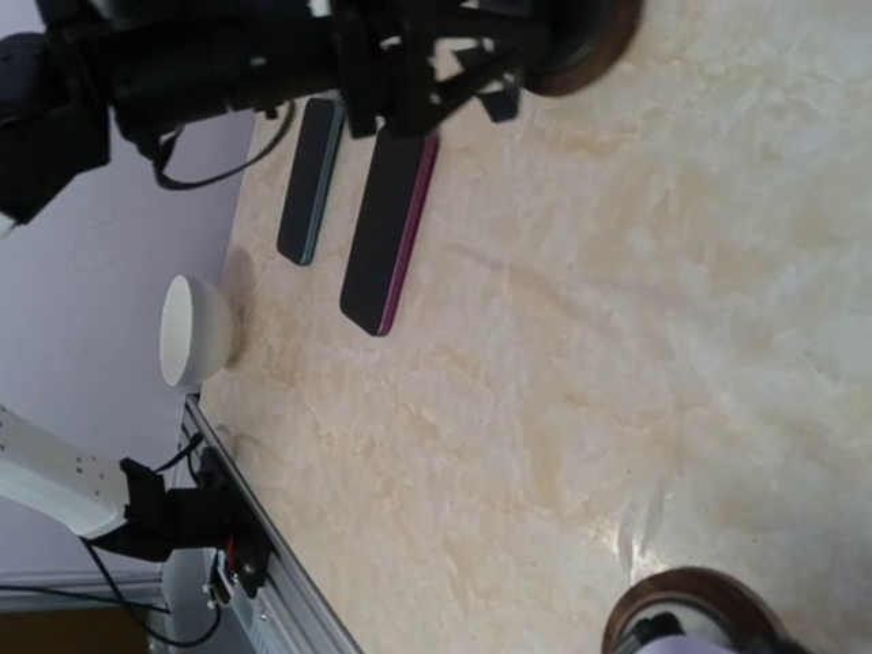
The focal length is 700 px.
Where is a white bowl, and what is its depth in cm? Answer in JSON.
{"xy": [198, 327], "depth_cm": 66.6}
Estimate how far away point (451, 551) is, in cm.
41.1
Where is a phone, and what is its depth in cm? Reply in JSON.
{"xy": [401, 169], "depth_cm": 47.6}
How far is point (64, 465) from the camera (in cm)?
52.3
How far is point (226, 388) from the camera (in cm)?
75.0
